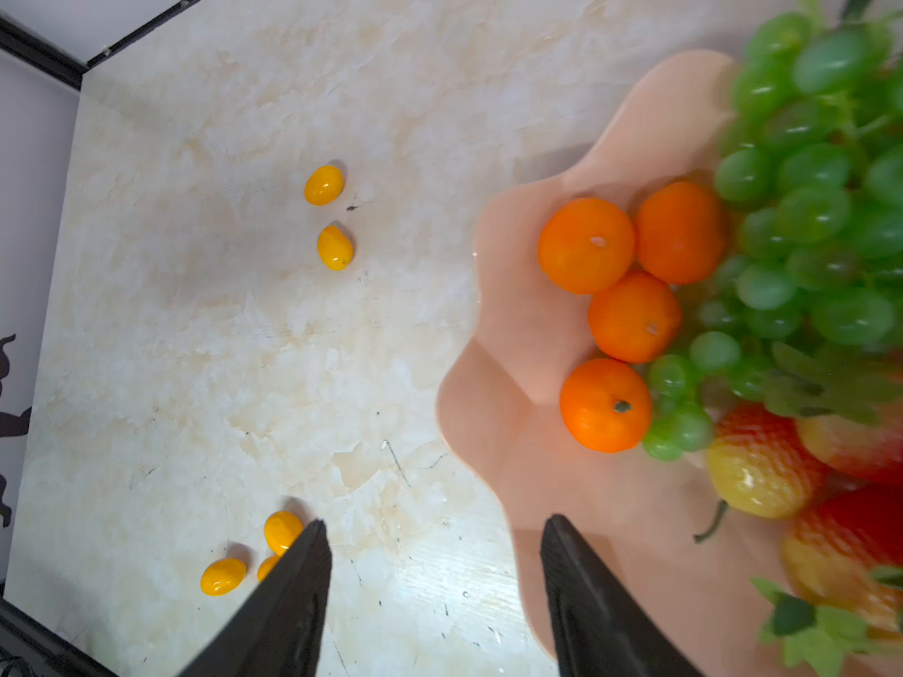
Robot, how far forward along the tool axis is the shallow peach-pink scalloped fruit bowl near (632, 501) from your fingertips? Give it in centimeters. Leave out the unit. 7.5
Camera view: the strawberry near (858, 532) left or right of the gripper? right
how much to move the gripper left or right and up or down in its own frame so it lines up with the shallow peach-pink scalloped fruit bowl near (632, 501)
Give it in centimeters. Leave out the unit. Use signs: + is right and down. 9.9, 7.3
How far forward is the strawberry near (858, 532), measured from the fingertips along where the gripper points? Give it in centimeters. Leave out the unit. 3.0
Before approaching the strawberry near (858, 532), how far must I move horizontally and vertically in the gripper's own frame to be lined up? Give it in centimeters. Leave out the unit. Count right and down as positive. 15.1, 3.5
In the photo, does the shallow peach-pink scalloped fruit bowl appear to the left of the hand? No
